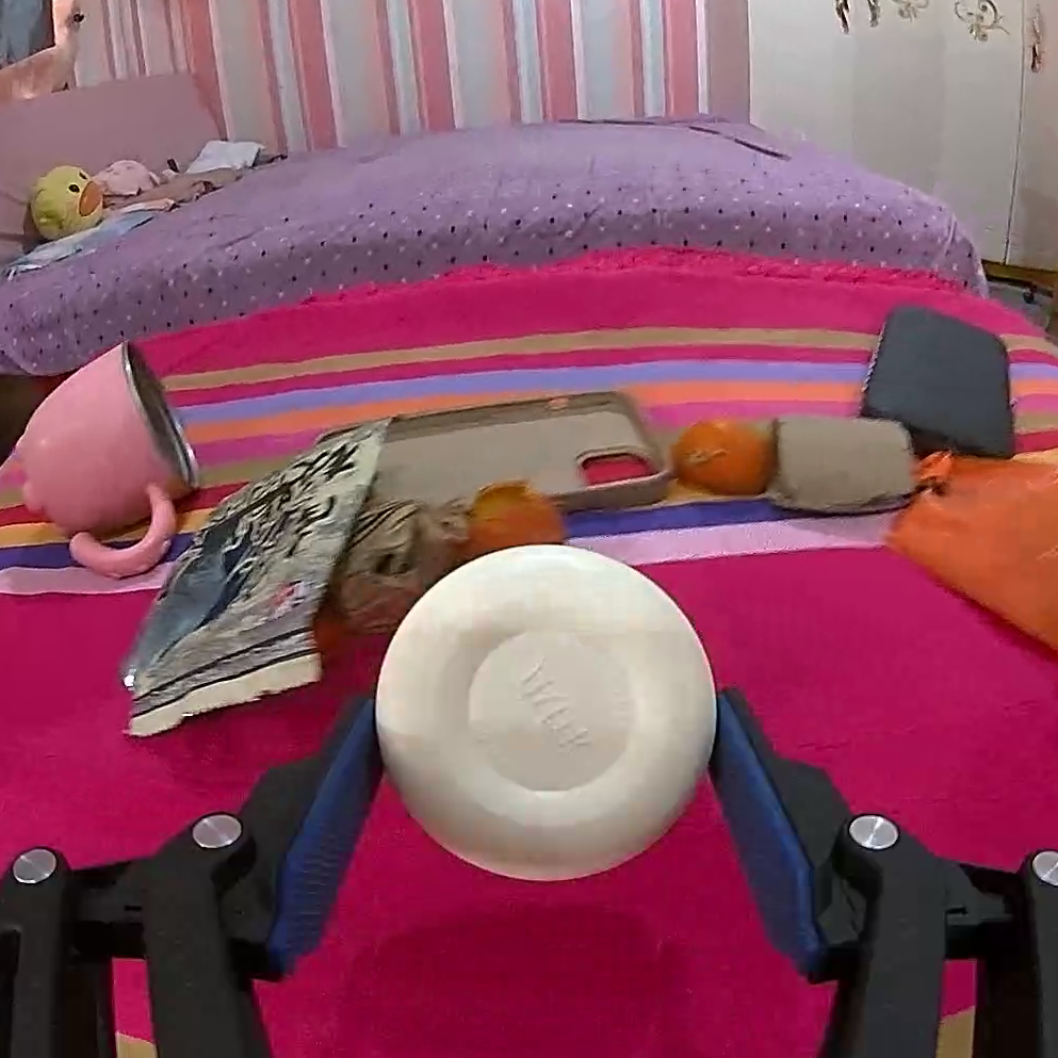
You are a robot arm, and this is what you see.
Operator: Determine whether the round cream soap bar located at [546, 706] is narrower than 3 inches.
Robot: Yes.
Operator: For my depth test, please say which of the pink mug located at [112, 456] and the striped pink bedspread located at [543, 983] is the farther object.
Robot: pink mug
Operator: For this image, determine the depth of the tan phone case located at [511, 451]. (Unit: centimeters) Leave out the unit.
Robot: 28.2
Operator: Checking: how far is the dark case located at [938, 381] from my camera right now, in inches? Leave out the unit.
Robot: 11.2
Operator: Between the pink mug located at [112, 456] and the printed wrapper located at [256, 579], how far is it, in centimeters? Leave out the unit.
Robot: 10.6
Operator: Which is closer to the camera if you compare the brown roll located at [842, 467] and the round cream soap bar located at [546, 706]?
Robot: round cream soap bar
